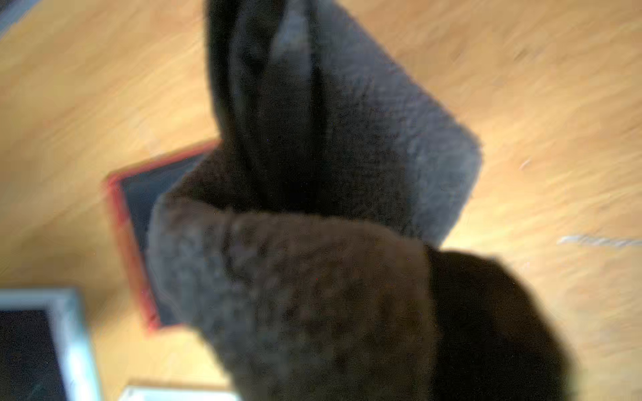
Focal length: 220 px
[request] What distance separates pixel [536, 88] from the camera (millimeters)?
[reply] 143 millimeters
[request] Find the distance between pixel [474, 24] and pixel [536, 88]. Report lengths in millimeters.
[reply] 55 millimeters
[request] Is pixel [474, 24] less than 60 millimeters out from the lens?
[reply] nope
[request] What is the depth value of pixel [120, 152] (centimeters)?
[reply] 20.5 centimeters
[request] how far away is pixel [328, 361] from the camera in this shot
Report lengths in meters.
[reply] 0.034 meters
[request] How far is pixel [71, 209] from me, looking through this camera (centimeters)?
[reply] 22.3 centimeters
